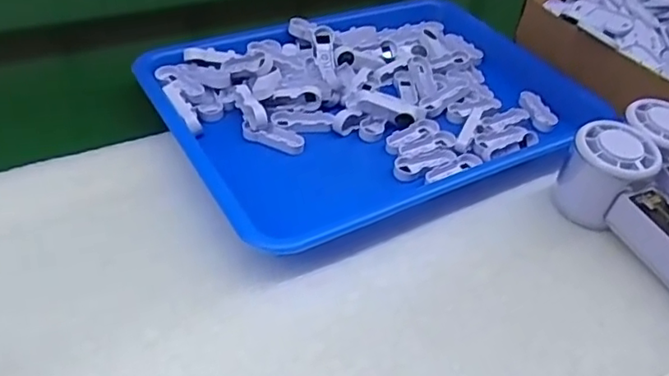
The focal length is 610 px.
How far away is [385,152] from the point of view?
1.555ft

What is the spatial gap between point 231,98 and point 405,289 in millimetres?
221

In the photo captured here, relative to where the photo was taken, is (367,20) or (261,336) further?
(367,20)

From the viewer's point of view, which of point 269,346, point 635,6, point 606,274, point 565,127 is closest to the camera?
point 269,346

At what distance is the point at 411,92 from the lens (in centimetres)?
53.5

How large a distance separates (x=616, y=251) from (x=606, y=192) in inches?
1.61

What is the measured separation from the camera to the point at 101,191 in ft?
1.38

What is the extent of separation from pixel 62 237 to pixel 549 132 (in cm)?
38.7

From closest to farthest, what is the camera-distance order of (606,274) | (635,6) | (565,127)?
1. (606,274)
2. (565,127)
3. (635,6)

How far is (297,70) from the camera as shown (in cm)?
51.2

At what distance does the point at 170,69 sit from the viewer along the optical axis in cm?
50.5

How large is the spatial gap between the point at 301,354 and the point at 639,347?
0.659 ft

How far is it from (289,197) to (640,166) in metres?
0.24

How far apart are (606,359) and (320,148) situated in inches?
9.97

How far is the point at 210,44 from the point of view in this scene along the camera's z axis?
521 mm

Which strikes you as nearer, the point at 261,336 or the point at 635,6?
the point at 261,336

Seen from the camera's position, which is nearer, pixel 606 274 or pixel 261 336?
pixel 261 336

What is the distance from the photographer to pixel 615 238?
1.376 feet

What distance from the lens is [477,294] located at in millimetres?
385

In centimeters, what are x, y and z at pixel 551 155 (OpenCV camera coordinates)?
(15.9, -2.3, 44.0)

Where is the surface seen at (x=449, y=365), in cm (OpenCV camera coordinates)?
(6.5, 10.0, 34.1)

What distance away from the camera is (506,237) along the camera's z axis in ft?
1.40

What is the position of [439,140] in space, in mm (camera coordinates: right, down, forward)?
(84, -38, 484)
